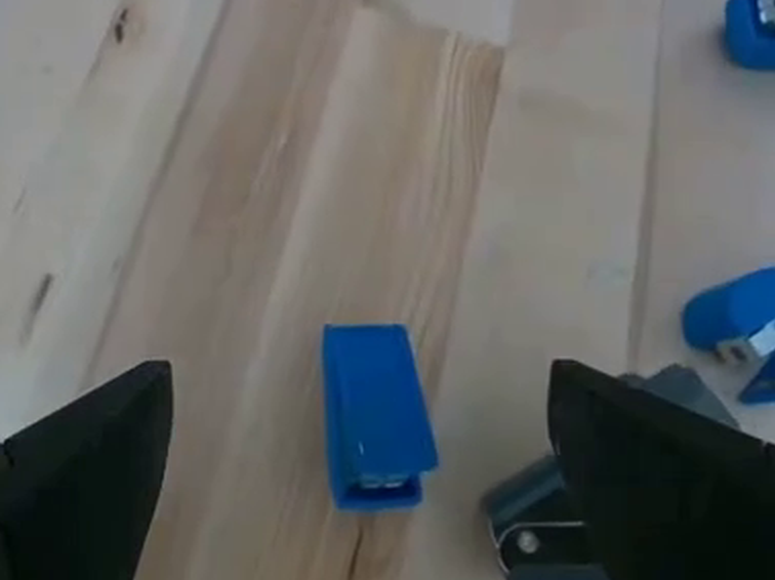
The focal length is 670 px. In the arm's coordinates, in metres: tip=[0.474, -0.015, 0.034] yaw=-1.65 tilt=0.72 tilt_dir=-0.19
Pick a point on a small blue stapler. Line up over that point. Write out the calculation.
Small blue stapler: at (376, 417)
Where the gripper would land: (346, 409)
Offset right in the image ≈ 0.005 m
Offset up in the image ≈ -0.002 m
Image right, in the arm's axes = (cos(yaw), sin(yaw)) = (cos(-1.65), sin(-1.65)) = (-0.079, -0.997)
Image up, in the arm's axes = (-sin(yaw), cos(yaw)) = (0.997, -0.079)
Move = offset right * image right + offset up * image up = 0.005 * (-0.079, -0.997) + (-0.002) * (0.997, -0.079) = (-0.002, -0.005) m
Goal = tip + move = (0.474, -0.015) + (-0.002, -0.005) = (0.472, -0.020) m
Distance to move = sqrt((-0.002)^2 + (-0.005)^2) = 0.005 m
Lined up already (within 0.02 m)? 0.005 < 0.02, so yes
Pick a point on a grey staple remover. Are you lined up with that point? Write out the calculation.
Grey staple remover: at (544, 515)
Where the gripper would land: (346, 409)
Offset right in the image ≈ 0.041 m
Offset up in the image ≈ -0.019 m
Image right, in the arm's axes = (cos(yaw), sin(yaw)) = (cos(-1.65), sin(-1.65)) = (-0.079, -0.997)
Image up, in the arm's axes = (-sin(yaw), cos(yaw)) = (0.997, -0.079)
Move = offset right * image right + offset up * image up = 0.041 * (-0.079, -0.997) + (-0.019) * (0.997, -0.079) = (-0.022, -0.039) m
Goal = tip + move = (0.474, -0.015) + (-0.022, -0.039) = (0.452, -0.054) m
Distance to move = sqrt((-0.022)^2 + (-0.039)^2) = 0.045 m
Lined up (within 0.02 m)? 0.045 >= 0.02, so no
